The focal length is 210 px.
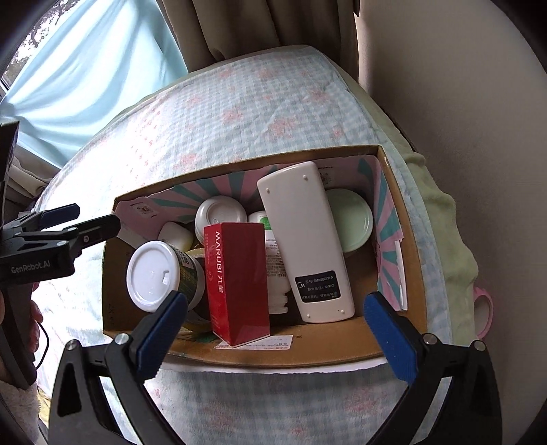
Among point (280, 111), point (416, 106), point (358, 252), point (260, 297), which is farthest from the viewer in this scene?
point (416, 106)

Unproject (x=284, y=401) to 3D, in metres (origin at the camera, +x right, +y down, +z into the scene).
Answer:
(0.013, 0.197, 0.189)

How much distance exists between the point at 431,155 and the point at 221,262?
0.526 m

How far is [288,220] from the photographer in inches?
7.28

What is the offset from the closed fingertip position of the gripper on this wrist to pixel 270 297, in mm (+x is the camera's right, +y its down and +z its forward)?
(-4, 25, 70)

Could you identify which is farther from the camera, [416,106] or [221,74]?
[221,74]

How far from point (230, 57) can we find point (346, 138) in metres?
0.537

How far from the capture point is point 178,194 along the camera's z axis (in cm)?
21.7

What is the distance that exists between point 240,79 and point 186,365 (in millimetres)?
540

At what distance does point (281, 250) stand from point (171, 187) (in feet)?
0.444

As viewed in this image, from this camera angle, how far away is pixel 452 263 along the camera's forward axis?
0.667 ft

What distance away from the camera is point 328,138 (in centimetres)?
29.0

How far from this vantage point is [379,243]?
0.643ft

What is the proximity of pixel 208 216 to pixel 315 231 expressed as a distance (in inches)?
4.21

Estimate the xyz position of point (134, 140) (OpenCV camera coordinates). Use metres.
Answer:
(-0.356, -0.238, 0.411)

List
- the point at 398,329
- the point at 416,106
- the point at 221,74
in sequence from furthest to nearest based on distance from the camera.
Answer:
the point at 221,74
the point at 416,106
the point at 398,329

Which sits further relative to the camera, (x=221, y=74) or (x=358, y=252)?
(x=221, y=74)

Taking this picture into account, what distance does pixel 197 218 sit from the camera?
20.8cm

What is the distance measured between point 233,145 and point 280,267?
22.6cm

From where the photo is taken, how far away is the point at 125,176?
37.1 centimetres

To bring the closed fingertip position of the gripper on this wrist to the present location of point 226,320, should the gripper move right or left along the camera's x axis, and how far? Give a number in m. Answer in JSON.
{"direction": "left", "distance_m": 0.040}

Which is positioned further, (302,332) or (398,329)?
(302,332)

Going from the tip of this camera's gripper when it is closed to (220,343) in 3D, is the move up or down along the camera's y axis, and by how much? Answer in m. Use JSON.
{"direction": "down", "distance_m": 0.063}

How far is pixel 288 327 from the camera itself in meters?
0.199

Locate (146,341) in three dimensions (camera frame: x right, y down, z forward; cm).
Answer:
(-5.3, 4.4, 6.7)

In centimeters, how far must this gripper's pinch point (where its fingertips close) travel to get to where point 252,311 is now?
5.6

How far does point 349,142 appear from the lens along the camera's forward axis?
0.925 feet
